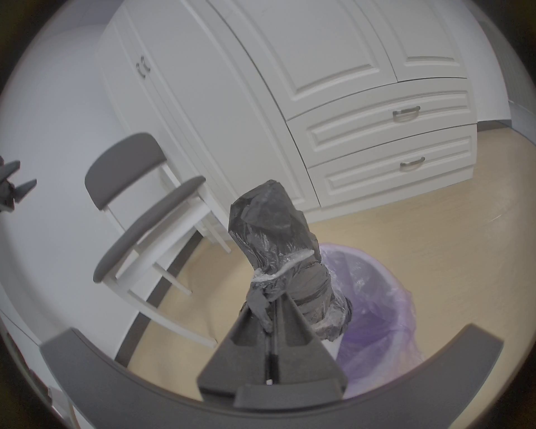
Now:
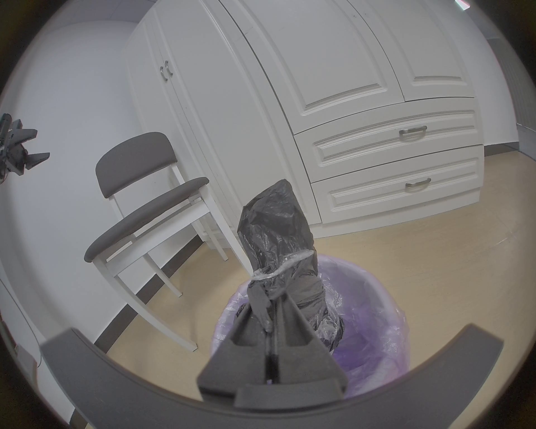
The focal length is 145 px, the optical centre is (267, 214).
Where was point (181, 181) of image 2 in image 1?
[174, 180]
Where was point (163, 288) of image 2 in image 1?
[171, 288]
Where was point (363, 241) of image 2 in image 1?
[362, 221]
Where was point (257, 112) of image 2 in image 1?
[245, 100]
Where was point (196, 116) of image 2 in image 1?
[181, 111]
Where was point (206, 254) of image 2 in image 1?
[208, 249]
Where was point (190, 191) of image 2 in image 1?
[188, 193]
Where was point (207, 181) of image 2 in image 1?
[203, 179]
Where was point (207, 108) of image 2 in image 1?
[191, 101]
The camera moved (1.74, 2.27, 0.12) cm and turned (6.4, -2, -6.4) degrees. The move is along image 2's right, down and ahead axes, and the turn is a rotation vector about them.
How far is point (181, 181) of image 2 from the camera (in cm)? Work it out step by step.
Match in image 1: (174, 180)
Lens distortion: too large to triangulate
Depth ≈ 63.4 cm
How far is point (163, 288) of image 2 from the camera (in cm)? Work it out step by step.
Match in image 1: (171, 288)
Lens distortion: too large to triangulate
Depth ≈ 78.1 cm
